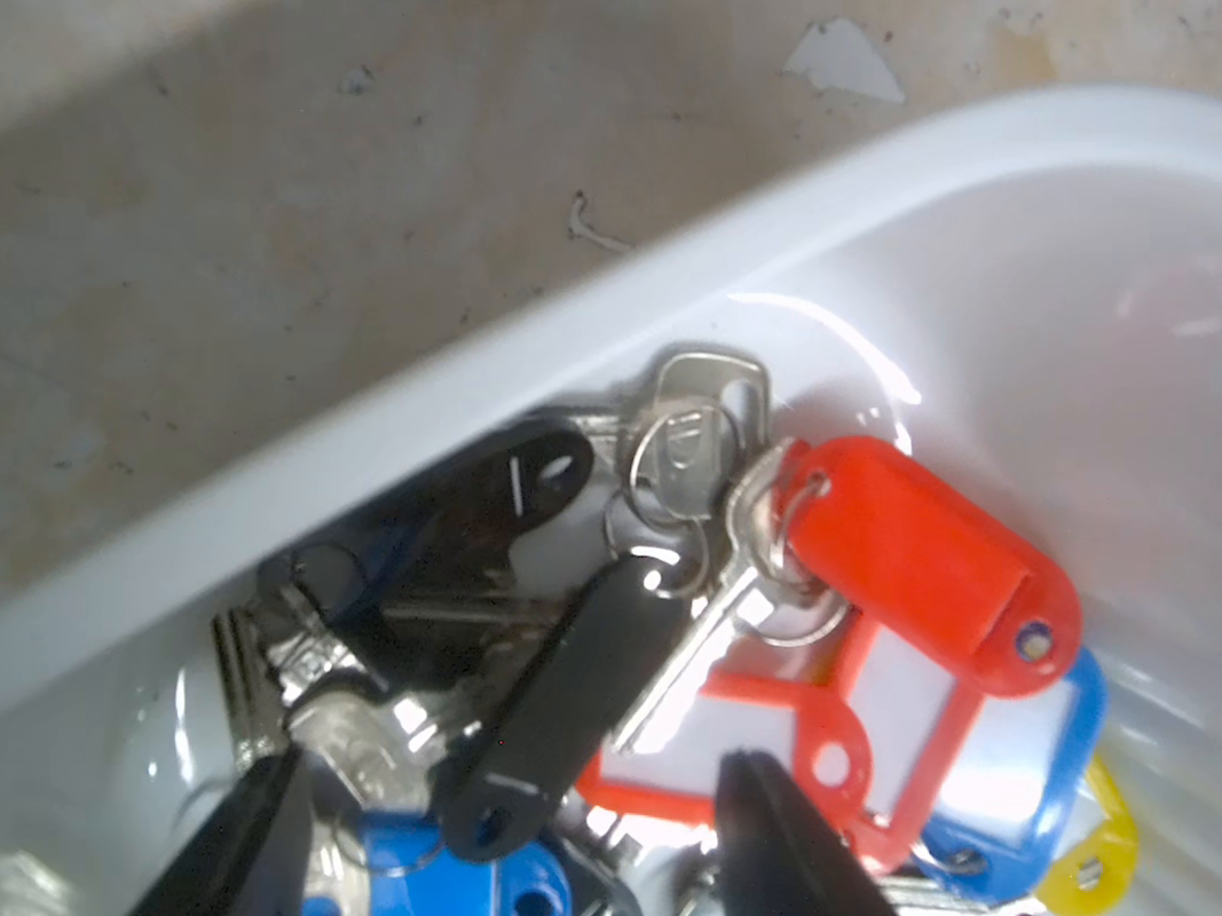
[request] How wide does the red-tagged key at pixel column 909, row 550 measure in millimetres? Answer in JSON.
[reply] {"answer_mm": 22}
